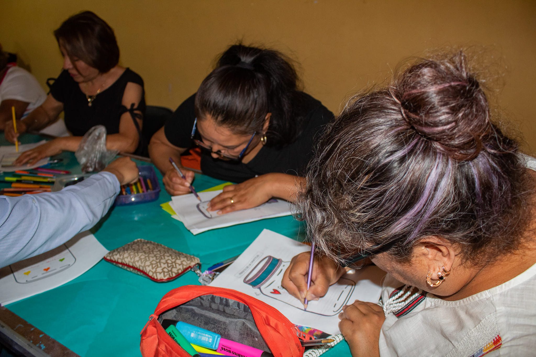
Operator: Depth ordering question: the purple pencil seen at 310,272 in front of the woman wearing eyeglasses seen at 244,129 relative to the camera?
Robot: yes
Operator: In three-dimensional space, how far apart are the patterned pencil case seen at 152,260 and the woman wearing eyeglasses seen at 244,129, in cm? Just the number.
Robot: 37.7
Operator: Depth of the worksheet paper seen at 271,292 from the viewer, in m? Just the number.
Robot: 0.759
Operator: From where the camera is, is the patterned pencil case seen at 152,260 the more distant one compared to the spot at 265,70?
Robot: no
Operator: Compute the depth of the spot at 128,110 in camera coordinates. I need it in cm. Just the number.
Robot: 145.9
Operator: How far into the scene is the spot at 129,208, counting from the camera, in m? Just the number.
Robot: 1.002
